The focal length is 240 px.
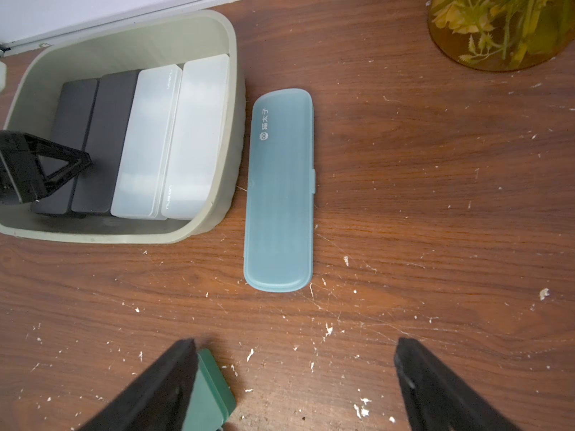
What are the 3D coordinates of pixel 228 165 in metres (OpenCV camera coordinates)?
(-0.061, -0.048, 0.248)

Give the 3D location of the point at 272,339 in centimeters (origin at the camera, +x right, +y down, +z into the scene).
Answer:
(-1.5, 12.3, 25.6)

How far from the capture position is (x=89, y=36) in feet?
1.050

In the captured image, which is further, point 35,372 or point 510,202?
point 35,372

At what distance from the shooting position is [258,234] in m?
0.259

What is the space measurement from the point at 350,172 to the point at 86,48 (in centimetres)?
39.2

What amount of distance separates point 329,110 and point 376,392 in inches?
11.00

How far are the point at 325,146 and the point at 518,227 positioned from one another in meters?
0.196

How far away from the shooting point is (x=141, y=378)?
0.253 feet

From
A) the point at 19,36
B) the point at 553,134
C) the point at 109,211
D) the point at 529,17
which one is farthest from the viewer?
the point at 19,36

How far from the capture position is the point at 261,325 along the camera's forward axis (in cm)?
26.1

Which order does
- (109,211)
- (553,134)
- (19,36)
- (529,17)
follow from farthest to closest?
(19,36) → (109,211) → (553,134) → (529,17)

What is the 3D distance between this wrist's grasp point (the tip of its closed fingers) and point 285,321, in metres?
0.170

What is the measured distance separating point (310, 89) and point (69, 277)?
412 mm

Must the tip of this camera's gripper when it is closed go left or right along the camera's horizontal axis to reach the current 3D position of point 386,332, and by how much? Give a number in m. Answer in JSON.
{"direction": "right", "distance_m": 0.095}

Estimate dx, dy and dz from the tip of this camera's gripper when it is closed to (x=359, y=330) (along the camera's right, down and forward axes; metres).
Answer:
(0.072, 0.054, 0.143)

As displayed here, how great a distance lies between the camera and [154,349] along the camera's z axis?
0.935ft

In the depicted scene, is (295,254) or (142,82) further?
(142,82)

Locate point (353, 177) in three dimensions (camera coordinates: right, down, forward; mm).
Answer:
(73, -39, 268)

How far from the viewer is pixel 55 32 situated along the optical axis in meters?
0.455

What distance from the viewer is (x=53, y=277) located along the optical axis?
1.138 feet

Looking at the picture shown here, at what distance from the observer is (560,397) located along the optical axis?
0.195 meters

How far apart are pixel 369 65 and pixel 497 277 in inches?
9.70

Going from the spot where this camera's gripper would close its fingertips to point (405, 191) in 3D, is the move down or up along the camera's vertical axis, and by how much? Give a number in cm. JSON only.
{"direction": "up", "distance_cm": 7.4}

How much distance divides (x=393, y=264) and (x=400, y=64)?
21.2 centimetres

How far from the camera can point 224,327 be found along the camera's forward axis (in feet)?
0.887

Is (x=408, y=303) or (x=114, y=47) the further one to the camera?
(x=114, y=47)
